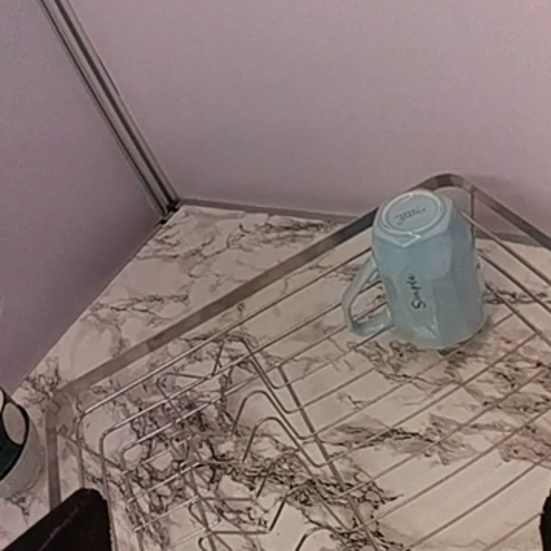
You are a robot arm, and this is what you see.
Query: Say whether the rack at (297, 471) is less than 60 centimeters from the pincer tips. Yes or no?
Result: Yes
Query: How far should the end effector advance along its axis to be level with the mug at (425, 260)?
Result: Around 0.262 meters
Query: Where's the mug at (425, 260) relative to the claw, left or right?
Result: Right
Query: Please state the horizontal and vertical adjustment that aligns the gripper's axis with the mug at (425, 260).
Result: 0.075 meters right; 0.076 meters down
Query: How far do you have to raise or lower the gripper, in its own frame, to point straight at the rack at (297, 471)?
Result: 0.250 meters down
